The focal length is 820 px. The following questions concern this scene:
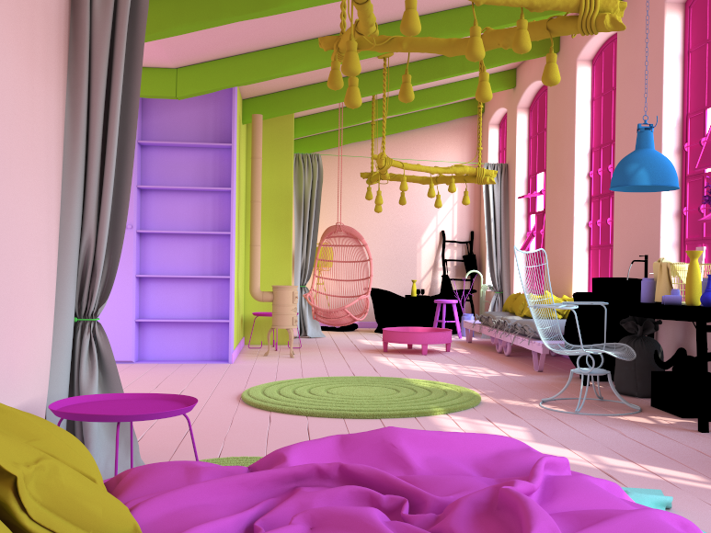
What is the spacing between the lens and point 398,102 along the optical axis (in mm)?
12178

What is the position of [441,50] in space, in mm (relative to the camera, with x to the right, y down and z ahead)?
(521, -1316, 4958)

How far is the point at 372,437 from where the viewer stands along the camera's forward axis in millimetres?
2671

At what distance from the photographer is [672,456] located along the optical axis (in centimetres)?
453

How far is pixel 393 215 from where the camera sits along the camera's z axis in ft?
47.2

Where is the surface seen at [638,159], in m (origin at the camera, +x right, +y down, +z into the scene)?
(2.15, -0.81, 6.12)

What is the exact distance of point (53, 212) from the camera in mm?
3988

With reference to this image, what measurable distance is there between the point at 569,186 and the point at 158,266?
4913 millimetres

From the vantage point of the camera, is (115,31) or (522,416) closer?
(115,31)

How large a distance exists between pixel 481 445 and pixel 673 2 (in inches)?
237

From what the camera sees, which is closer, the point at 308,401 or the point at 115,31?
the point at 115,31

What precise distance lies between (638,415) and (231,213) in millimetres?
4770

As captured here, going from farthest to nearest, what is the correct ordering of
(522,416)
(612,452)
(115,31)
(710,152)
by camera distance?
(710,152) → (522,416) → (612,452) → (115,31)

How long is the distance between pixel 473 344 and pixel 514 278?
1421mm

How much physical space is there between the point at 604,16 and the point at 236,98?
5550mm

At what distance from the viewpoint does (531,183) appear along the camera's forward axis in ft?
40.0

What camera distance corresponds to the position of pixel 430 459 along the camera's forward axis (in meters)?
2.68

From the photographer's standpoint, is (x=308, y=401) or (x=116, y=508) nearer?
(x=116, y=508)

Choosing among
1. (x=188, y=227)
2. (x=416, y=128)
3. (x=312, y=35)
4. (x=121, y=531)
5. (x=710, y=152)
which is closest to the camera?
(x=121, y=531)

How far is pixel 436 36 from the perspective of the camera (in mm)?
8128

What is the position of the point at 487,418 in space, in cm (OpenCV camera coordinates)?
(92, 107, 567)

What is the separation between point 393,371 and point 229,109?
11.1 ft

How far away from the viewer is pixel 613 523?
1.98m
